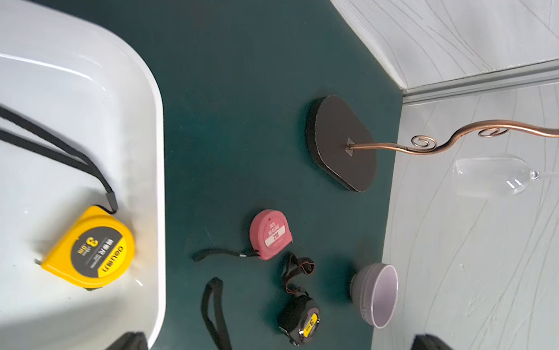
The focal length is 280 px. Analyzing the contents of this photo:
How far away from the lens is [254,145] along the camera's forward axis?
0.371m

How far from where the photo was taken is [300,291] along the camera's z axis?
425 millimetres

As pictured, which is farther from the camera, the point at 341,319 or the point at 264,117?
the point at 341,319

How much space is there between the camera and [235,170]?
0.349m

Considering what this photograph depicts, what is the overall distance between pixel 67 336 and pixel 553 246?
75.8cm

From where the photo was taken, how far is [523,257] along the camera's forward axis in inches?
21.25

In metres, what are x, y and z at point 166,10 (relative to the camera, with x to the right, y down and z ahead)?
(-0.113, -0.153, 0.290)

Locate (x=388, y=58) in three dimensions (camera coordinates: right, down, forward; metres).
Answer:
(0.236, -0.235, 0.619)

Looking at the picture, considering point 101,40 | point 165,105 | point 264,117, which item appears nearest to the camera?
point 101,40

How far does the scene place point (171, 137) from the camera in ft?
0.962

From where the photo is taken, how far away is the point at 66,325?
0.746 ft

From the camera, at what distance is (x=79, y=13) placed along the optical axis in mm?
238

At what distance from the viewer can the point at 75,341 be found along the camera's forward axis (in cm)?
22.7

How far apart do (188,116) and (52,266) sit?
173 mm

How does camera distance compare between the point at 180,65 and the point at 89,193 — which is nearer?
the point at 89,193

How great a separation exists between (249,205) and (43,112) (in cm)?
22.2

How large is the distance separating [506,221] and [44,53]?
2.482 feet
